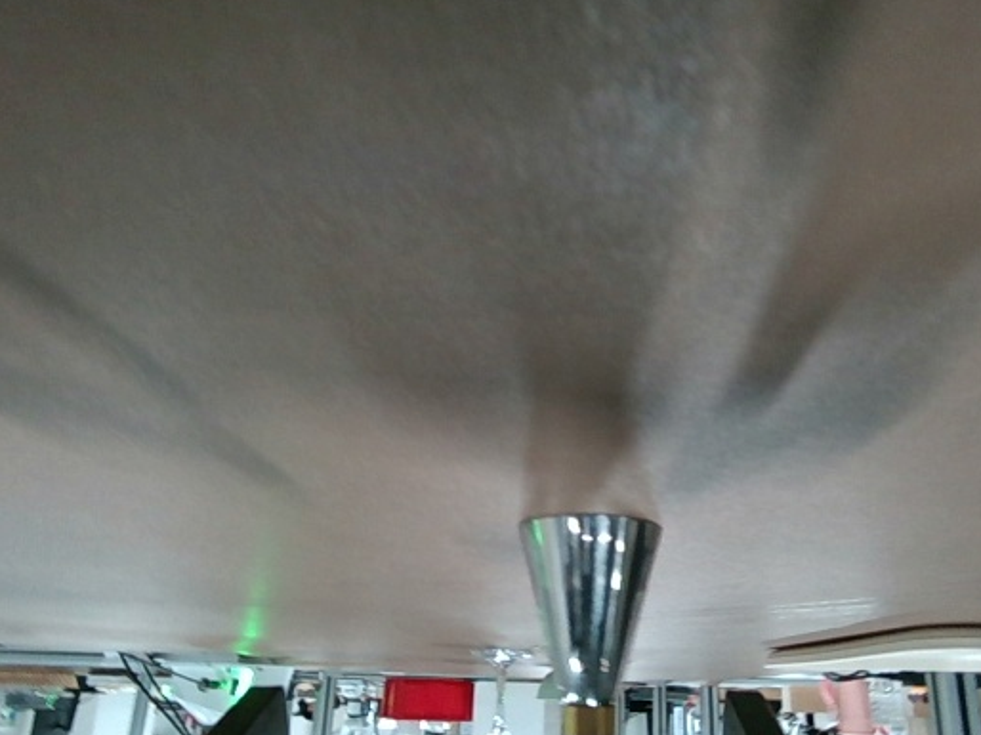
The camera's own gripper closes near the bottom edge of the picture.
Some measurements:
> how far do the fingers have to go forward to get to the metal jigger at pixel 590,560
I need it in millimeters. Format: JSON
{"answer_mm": 32}
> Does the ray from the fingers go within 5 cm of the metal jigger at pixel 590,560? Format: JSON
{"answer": true}
